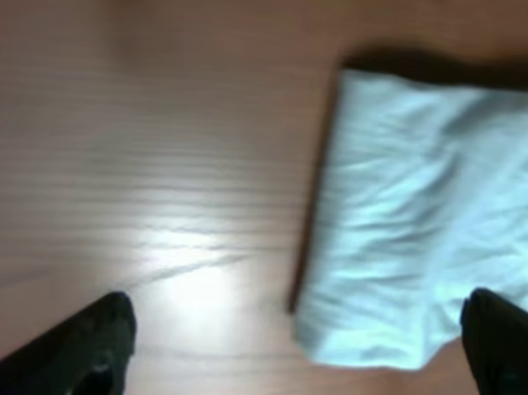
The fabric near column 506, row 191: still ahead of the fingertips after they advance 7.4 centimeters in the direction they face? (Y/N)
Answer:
Y.
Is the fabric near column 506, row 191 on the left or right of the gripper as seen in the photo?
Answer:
That's right.
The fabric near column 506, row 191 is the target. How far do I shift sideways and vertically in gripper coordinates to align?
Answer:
The gripper should go 10.8 centimeters to the right and 3.6 centimeters down.
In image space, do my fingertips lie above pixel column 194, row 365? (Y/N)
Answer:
Y.
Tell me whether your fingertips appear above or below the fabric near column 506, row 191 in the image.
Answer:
In the image, the fingertips are below the fabric near column 506, row 191.
